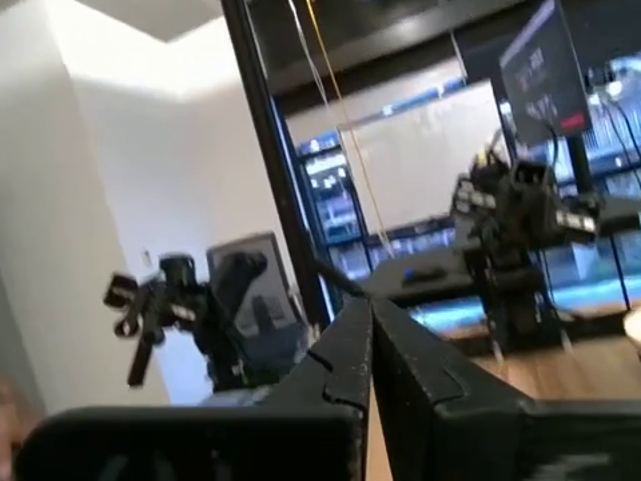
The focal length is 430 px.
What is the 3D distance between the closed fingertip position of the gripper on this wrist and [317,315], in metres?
0.745

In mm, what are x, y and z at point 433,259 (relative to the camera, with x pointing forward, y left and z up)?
(1300, -341, -59)

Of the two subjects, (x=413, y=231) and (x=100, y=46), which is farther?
(x=413, y=231)

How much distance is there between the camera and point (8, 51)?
280.4cm

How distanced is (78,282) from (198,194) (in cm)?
103.8

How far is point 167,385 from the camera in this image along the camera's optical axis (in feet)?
9.704

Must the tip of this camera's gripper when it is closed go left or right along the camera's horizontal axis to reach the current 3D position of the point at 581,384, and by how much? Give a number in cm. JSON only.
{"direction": "right", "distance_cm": 34.1}

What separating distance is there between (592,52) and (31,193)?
400.4 cm

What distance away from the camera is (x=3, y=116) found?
2.917m

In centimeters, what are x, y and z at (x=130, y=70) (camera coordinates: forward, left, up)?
(305.2, 133.5, 119.6)

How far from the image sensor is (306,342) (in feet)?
2.792

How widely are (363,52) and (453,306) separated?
2800mm

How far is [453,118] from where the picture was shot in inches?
125.37

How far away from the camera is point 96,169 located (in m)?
2.759

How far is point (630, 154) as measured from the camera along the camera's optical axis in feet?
9.803

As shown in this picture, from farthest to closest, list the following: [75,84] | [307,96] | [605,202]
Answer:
[307,96] > [75,84] > [605,202]

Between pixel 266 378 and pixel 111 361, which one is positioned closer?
pixel 266 378

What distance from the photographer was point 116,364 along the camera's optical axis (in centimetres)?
303.6

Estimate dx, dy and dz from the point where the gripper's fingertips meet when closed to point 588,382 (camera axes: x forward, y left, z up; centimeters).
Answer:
(46.4, -35.0, -17.4)

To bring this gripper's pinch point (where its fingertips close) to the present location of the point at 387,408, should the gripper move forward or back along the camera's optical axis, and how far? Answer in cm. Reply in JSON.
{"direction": "back", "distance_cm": 2.2}

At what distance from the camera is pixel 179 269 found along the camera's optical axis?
2.815 feet

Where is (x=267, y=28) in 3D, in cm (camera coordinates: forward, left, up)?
(357.6, 43.4, 174.8)

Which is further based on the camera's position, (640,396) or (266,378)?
(266,378)

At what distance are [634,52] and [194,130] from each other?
320.2cm

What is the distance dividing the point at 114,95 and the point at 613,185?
3557 mm

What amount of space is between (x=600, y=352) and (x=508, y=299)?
15.3 centimetres

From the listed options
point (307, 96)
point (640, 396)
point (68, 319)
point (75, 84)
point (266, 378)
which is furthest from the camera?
point (307, 96)
